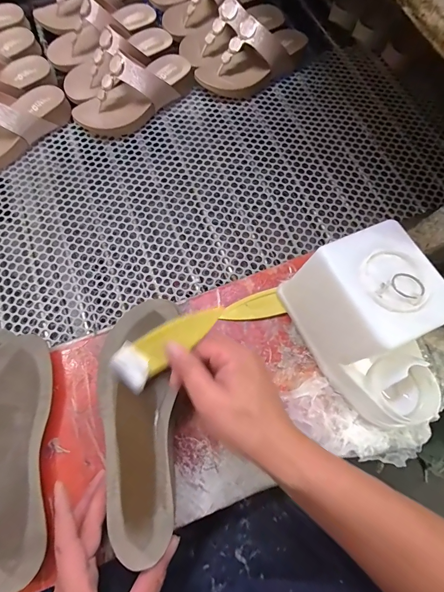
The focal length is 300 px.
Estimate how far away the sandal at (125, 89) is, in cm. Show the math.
Opposite edges: (80, 126), (178, 55)
Real size ~ 21.5 cm
Size in the image = sqrt((178 - 80)**2 + (126 - 55)**2) = 121 px
Depth = focal length * real size / size in the image = 300 * 21.5 / 121 = 53.3 cm
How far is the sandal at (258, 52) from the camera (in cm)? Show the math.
Opposite edges: (288, 28), (222, 97)
Real size ~ 17.9 cm
Size in the image = sqrt((288 - 222)**2 + (97 - 28)**2) = 95 px
Depth = focal length * real size / size in the image = 300 * 17.9 / 95 = 56.5 cm
